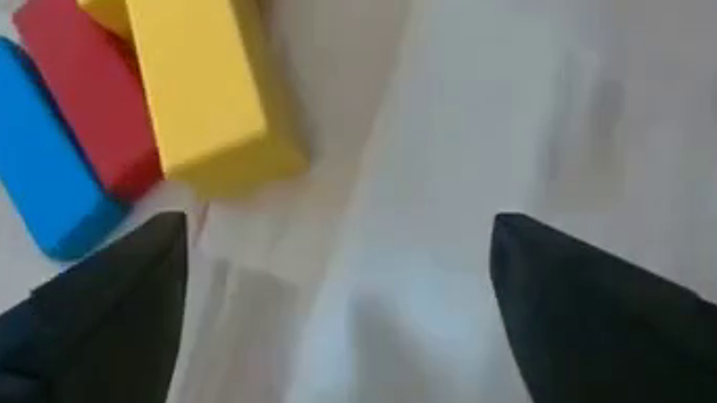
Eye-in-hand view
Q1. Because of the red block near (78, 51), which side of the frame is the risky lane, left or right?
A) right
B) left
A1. B

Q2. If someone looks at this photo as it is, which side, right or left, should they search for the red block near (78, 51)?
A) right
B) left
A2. B

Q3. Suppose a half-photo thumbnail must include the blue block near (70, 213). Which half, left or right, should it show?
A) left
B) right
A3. A

